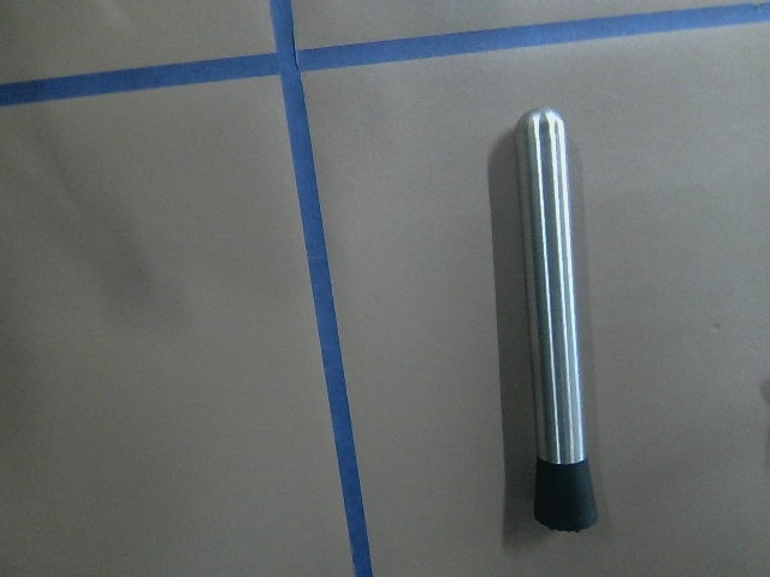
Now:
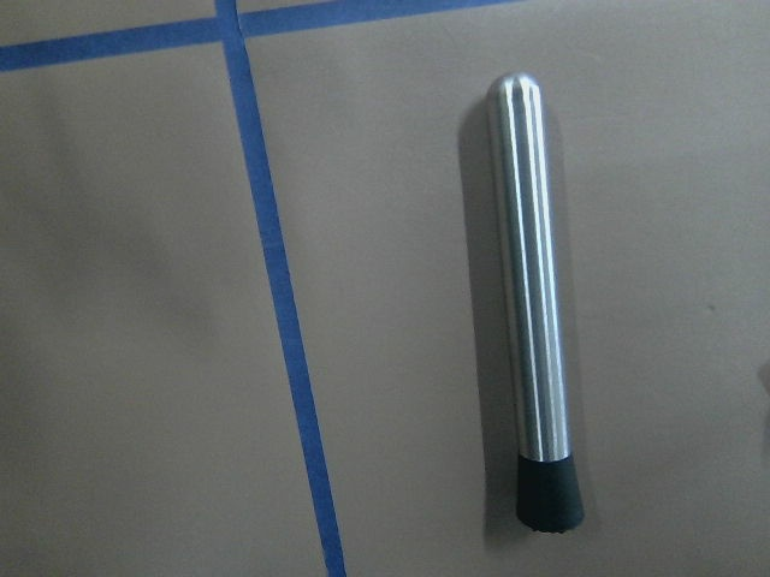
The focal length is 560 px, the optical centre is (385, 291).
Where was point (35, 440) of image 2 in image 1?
[90, 433]
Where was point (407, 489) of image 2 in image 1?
[432, 489]
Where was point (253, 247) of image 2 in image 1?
[299, 259]
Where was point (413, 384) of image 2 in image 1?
[441, 389]
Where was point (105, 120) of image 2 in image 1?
[171, 142]
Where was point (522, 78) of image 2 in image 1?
[548, 113]
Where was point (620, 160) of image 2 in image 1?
[634, 188]
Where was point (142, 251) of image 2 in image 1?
[199, 261]
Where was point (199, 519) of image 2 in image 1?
[238, 512]
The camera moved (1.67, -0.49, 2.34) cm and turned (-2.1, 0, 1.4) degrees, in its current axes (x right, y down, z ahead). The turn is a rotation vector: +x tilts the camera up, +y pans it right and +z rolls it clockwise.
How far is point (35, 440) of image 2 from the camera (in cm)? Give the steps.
Match in image 1: (90, 433)
Lens distortion: small
Without the rotation = (90, 433) rotated by (2.1, 0, -1.4) degrees = (96, 418)
Parallax in x = 96 - 35 = 61 px
Pixels from centre = 96 - 385 = -289 px
Depth = (focal length * move right - pixels from centre * move ahead) / parallax = (560 * 1.67 - (-289) * 2.34) / 61 = (935.2 - (-676.26)) / 61 = 1611.46 / 61 = 26.4 cm
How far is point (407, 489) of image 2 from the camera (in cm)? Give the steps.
Match in image 1: (432, 489)
Lens distortion: small
Without the rotation = (432, 489) rotated by (2.1, 0, -1.4) degrees = (436, 465)
Parallax in x = 436 - 407 = 29 px
Pixels from centre = 436 - 385 = 51 px
Depth = (focal length * move right - pixels from centre * move ahead) / parallax = (560 * 1.67 - 51 * 2.34) / 29 = (935.2 - 119.34) / 29 = 815.86 / 29 = 28.1 cm
